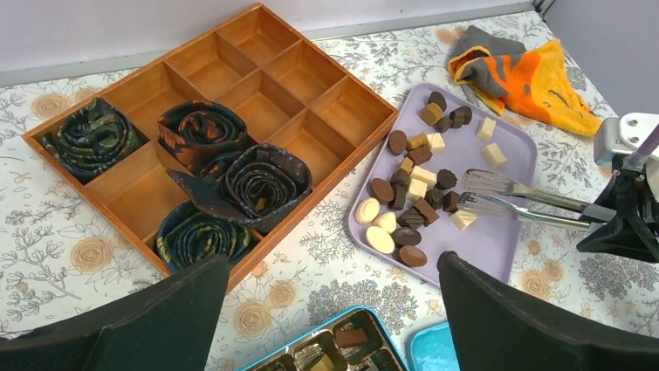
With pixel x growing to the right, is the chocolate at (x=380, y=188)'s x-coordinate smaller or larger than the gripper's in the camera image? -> larger
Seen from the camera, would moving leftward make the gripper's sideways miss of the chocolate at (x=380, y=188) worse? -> yes
